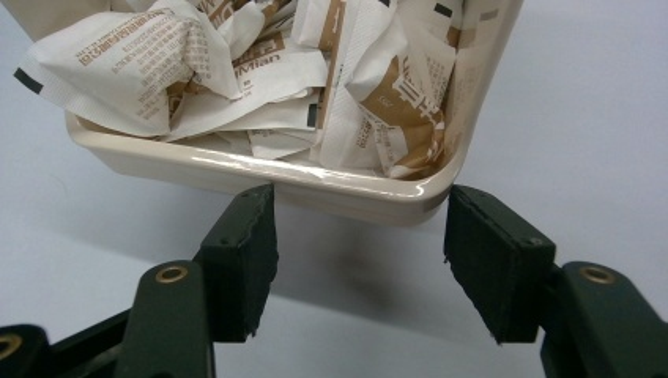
### which one is more distant pixel (654, 106) or pixel (325, 251)
a. pixel (325, 251)
b. pixel (654, 106)
b.

### Figure out whether pixel (49, 235) or pixel (296, 49) is nearer the camera.
a. pixel (49, 235)
b. pixel (296, 49)
b.

### I want to know how far pixel (367, 192) is from the camera.
a. 0.055 meters
b. 0.088 meters
b.

### Judging from the image, how far is pixel (325, 251) from pixel (367, 192)?
a. 0.130 meters
b. 0.028 meters
c. 0.013 meters
d. 0.060 meters
d.

### How far is pixel (320, 27) from where the picture was taken?
a. 0.122 meters
b. 0.056 meters
a.

### What's the camera depth reading for pixel (452, 331)?
a. 0.066 meters
b. 0.120 meters
c. 0.036 meters
d. 0.020 meters
b.

